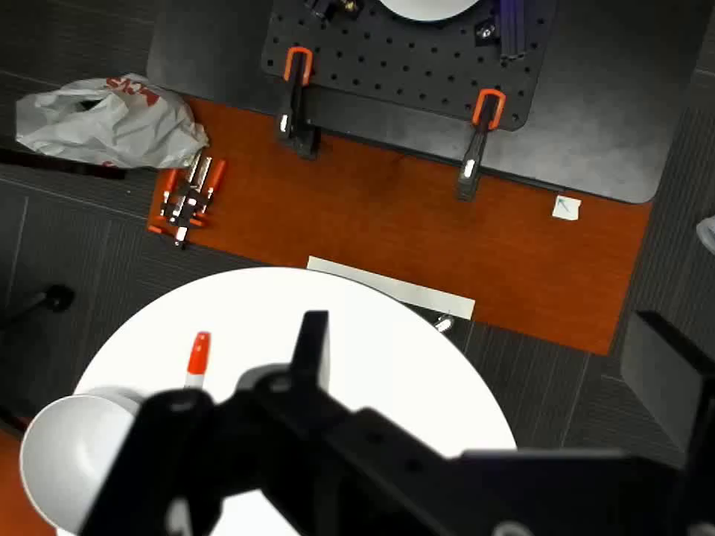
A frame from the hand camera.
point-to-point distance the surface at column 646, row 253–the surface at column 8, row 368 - 1.94 metres
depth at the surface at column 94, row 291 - 1.69 metres
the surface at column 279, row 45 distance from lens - 0.66 metres
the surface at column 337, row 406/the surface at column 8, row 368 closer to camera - the surface at column 337, row 406
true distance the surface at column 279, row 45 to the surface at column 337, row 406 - 0.63 metres
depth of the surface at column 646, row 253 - 1.47 metres
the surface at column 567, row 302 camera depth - 1.50 metres
